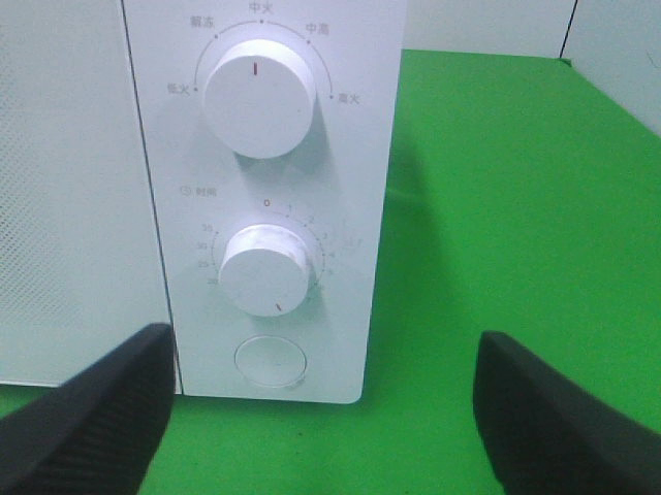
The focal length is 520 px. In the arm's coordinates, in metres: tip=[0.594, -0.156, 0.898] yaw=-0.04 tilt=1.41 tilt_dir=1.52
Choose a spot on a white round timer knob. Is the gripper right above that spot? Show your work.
White round timer knob: at (266, 268)
Spot straight below the gripper: below the image
Offset right in the image ≈ -0.022 m
Offset up in the image ≈ 0.080 m
Image right, in the arm's axes = (cos(yaw), sin(yaw)) = (cos(-0.04), sin(-0.04)) = (0.999, -0.040)
Image up, in the arm's axes = (-sin(yaw), cos(yaw)) = (0.040, 0.999)
Move = offset right × image right + offset up × image up = -0.022 × (0.999, -0.040) + 0.080 × (0.040, 0.999) = (-0.019, 0.081) m
Goal = tip + move = (0.594, -0.156) + (-0.019, 0.081) = (0.575, -0.075) m
Distance to move = √((-0.019)² + 0.081²) = 0.083 m
Lined up (within 0.02 m)? 0.083 ≥ 0.02, so no
